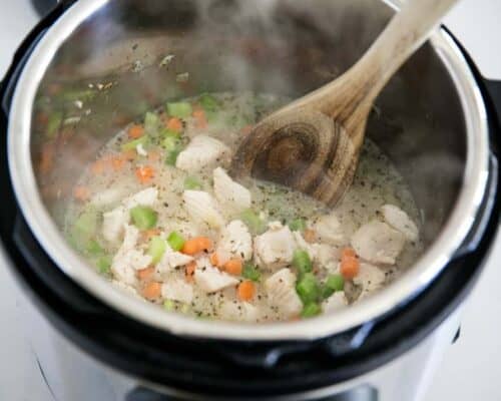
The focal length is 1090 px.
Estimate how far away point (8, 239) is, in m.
0.495
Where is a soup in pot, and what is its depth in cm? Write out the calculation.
Pixel: (230, 222)
Endpoints: (74, 191), (417, 255)
Apparent span = sqrt((417 - 74)**2 + (255 - 191)**2) = 349 px
Real span ~ 20.6 cm
Distance = focal length * real span / apparent span = 1090 * 20.6 / 349 = 64.3 cm
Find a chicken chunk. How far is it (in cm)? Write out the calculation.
Pixel: (129, 258)
Endpoints: (125, 283), (133, 227)
Apparent span = sqrt((133 - 125)**2 + (283 - 227)**2) = 57 px
Real span ~ 3.2 cm
Distance = focal length * real span / apparent span = 1090 * 3.2 / 57 = 61.2 cm
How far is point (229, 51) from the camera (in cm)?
67.8
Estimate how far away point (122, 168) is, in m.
0.683
